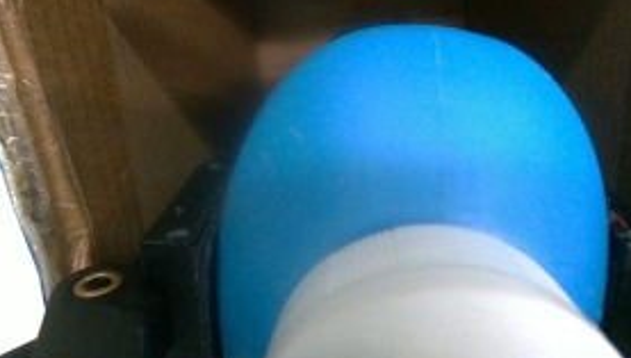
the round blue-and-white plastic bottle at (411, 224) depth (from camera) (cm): 7
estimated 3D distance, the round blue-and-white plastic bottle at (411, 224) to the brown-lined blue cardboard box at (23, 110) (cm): 5
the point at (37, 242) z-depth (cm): 7
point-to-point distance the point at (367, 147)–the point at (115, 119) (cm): 5
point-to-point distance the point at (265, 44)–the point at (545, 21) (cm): 13
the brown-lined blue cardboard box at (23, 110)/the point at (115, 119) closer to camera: brown-lined blue cardboard box at (23, 110)
